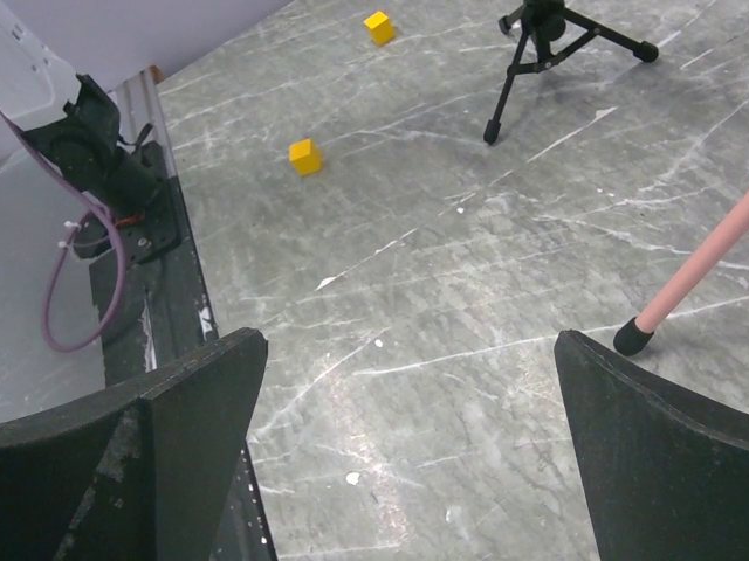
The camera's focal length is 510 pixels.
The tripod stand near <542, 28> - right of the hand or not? yep
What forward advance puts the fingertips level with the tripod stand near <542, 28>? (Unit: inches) 15.3 in
